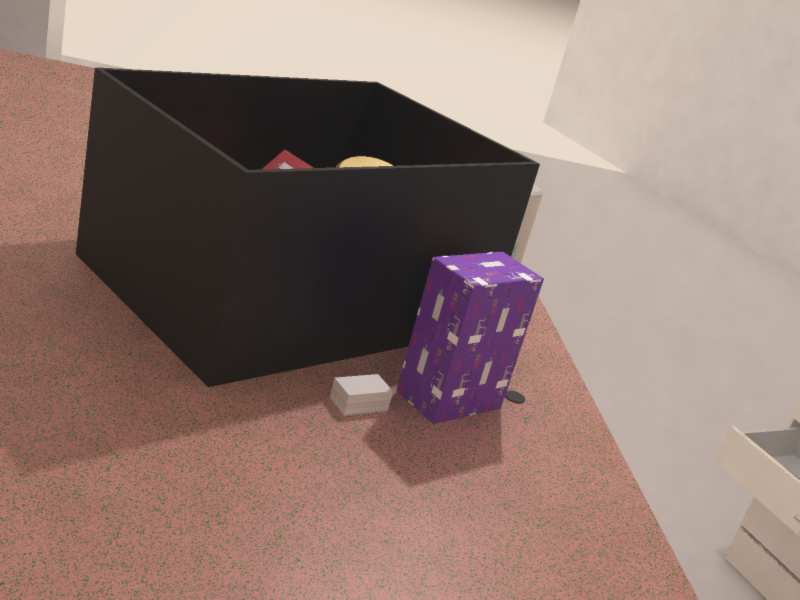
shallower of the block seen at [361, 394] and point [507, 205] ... The block seen at [361, 394]
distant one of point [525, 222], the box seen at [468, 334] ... Point [525, 222]
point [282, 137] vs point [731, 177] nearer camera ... Point [282, 137]
